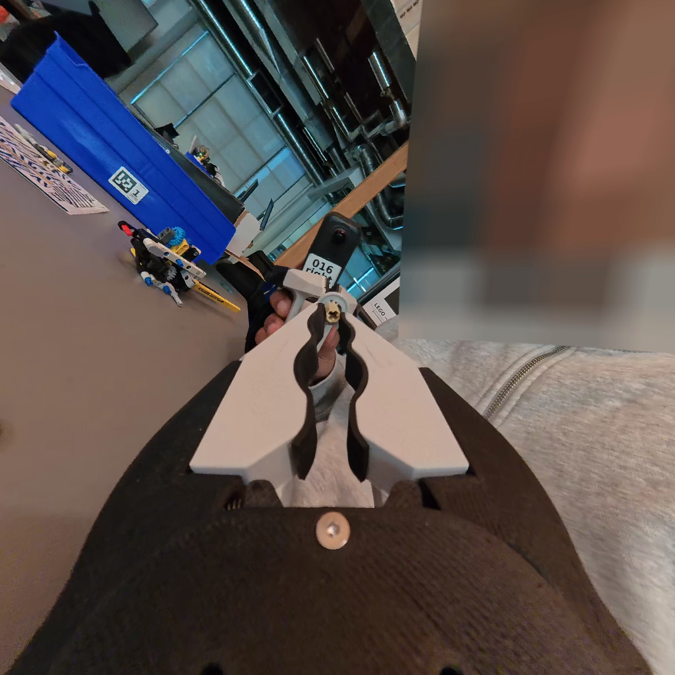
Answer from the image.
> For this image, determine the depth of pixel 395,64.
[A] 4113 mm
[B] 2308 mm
B
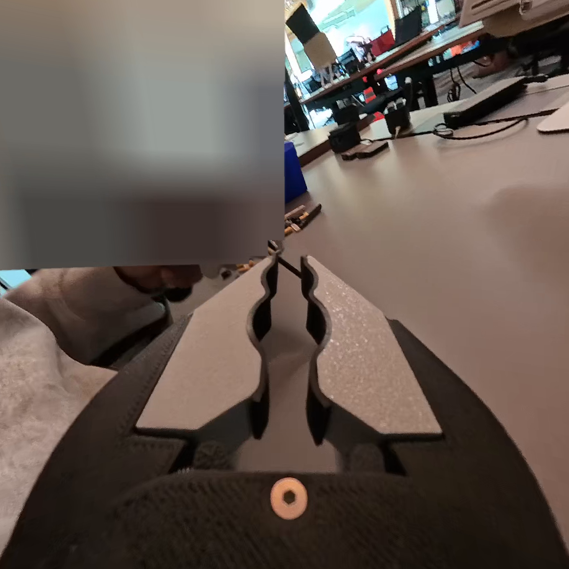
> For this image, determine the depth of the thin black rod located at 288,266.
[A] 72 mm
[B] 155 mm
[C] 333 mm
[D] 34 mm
C
